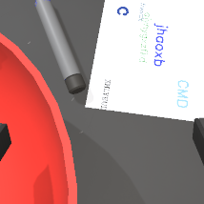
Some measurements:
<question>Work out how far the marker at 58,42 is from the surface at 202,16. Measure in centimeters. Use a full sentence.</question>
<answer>distance from the marker at 58,42 to the surface at 202,16 is roughly 10.3 centimetres</answer>
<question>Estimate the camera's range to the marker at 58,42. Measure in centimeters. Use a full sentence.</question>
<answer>Measured from the camera, the marker at 58,42 is 15.3 centimetres away.</answer>
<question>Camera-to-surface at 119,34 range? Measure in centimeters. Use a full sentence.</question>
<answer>The distance between the camera and the surface at 119,34 comes out to 16.4 centimetres.</answer>
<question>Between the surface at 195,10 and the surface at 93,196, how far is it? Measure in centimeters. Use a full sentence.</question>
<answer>Measured point to point, the surface at 93,196 and the surface at 195,10 are 13.9 centimetres apart.</answer>
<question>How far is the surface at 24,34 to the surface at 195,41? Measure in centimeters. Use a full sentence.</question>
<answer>The direct distance between the surface at 24,34 and the surface at 195,41 works out to 11.8 centimetres.</answer>
